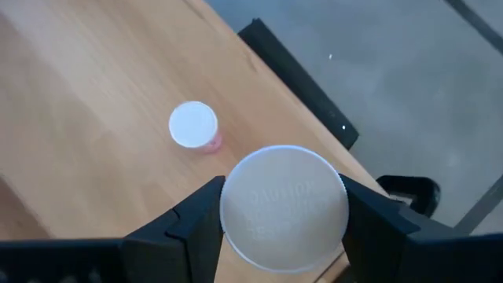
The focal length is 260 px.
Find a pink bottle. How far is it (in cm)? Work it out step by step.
Location: (193, 125)
Opposite edges: (169, 119), (218, 130)
Apparent span = sqrt((218 - 169)^2 + (130 - 119)^2) = 50 px
Physical span: about 2.8 cm
Distance from the camera = focal length * physical span / apparent span = 260 * 2.8 / 50 = 14.6 cm
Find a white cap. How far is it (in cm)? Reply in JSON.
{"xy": [284, 206], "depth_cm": 8.9}
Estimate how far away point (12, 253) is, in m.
0.035
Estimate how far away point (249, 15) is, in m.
1.270
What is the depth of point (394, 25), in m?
1.284
